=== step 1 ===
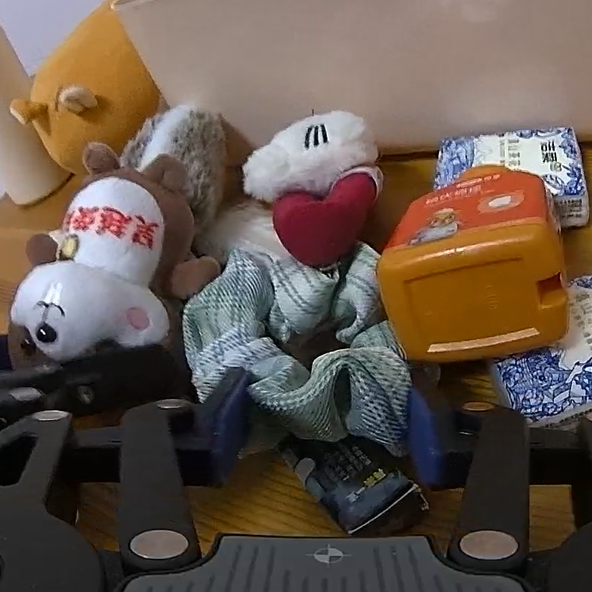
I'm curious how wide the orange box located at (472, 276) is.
It measures about 5.2 cm.
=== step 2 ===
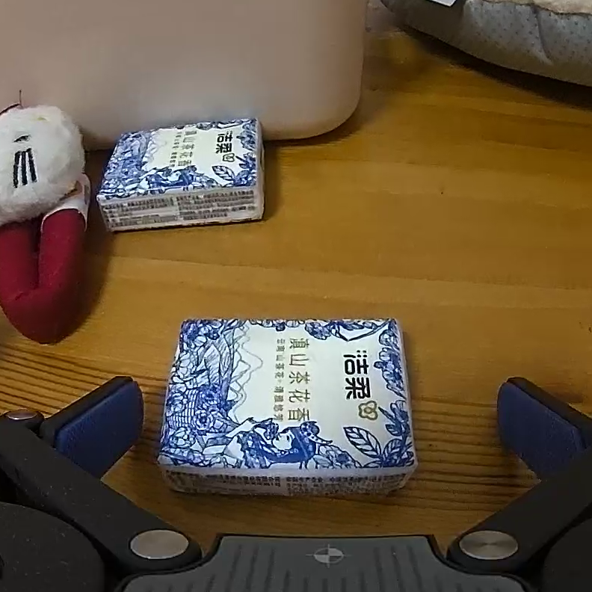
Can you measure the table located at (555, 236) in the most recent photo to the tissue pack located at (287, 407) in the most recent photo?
I get 13.3 cm.
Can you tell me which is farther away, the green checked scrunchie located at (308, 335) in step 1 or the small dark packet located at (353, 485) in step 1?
My answer is the green checked scrunchie.
